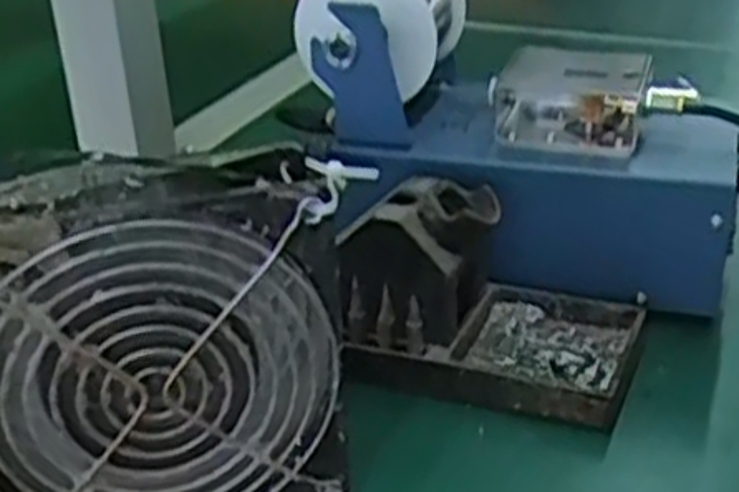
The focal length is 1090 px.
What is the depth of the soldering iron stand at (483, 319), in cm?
45.2
